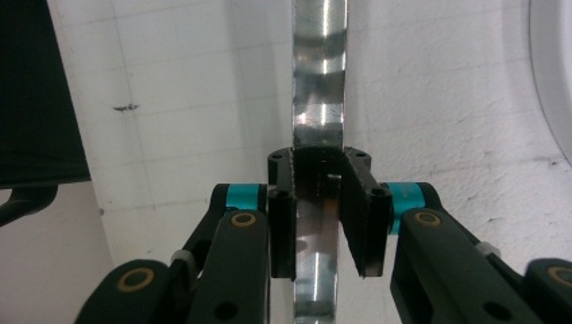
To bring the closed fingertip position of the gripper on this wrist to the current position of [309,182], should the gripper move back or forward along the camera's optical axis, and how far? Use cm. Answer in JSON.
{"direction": "back", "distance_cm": 2.0}

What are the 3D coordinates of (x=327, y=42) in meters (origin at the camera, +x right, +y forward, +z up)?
(0.012, 0.088, 0.036)

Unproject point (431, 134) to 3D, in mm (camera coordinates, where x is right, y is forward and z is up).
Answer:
(59, 118, 11)

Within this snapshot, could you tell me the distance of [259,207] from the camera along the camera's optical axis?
0.073 m

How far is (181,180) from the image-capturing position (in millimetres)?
126

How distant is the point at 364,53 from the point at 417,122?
35 millimetres

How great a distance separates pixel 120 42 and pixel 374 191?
0.114m

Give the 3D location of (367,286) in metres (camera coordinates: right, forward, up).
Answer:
(0.036, 0.130, -0.056)

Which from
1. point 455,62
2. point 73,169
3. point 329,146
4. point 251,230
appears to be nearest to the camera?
point 251,230

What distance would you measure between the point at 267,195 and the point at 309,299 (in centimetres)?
4.9

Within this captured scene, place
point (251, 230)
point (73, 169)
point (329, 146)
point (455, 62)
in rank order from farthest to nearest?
1. point (73, 169)
2. point (455, 62)
3. point (329, 146)
4. point (251, 230)

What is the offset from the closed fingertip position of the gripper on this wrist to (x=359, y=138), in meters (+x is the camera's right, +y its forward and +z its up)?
(0.021, 0.007, 0.016)

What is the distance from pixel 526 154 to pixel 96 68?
17.9cm

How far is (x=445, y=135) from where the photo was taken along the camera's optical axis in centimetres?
11.8

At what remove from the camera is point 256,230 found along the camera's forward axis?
6.2 centimetres

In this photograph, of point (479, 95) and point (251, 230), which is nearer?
point (251, 230)

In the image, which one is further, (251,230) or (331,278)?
(331,278)

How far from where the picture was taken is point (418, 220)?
0.214 feet

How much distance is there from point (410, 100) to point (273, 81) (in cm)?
5.5

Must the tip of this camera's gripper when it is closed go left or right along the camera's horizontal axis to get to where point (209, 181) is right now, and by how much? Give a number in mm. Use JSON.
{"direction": "left", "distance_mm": 41}

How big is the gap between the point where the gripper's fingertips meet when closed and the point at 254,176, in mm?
25

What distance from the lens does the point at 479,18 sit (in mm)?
110

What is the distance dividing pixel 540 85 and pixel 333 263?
0.339 ft

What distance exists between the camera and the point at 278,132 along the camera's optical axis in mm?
121

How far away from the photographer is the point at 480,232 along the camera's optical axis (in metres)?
0.123

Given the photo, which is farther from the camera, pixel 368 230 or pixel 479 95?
pixel 479 95

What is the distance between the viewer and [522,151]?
117 mm
